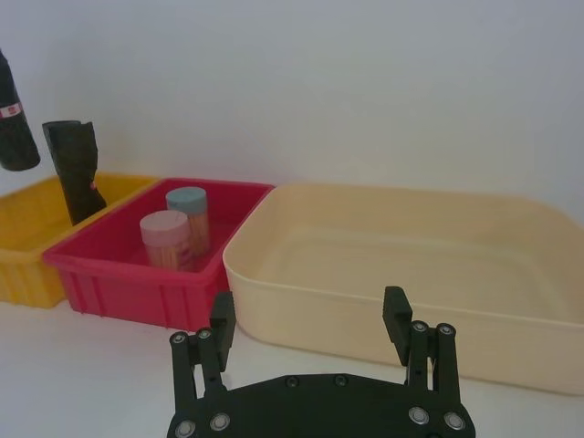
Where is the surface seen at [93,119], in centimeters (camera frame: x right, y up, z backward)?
(-31.3, 15.7, -55.6)

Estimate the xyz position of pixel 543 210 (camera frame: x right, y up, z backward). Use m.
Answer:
(0.307, 0.011, -0.437)

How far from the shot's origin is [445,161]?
465 mm

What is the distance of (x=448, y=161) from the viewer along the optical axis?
464 mm

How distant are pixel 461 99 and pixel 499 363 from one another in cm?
30.1

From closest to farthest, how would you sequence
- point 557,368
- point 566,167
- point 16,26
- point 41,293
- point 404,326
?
point 404,326 < point 557,368 < point 41,293 < point 566,167 < point 16,26

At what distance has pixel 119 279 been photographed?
0.324 metres

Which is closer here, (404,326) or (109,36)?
(404,326)

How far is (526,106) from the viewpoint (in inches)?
16.30

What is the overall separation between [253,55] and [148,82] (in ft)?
0.540

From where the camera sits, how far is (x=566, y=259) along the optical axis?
1.270 feet

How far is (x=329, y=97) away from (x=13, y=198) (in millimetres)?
452

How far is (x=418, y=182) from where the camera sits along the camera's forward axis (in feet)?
1.591

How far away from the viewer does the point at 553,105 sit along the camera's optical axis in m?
0.406

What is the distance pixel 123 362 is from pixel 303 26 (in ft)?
1.382

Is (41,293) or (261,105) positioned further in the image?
(261,105)

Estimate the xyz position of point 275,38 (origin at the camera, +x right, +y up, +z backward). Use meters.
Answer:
(-0.024, 0.230, -0.455)

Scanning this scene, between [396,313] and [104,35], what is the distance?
549 mm

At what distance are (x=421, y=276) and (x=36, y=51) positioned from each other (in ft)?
2.070

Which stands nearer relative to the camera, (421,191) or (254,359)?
(254,359)

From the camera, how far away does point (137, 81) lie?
1.700 ft

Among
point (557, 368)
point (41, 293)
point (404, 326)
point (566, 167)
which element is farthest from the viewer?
point (566, 167)

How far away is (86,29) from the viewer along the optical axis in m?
0.498
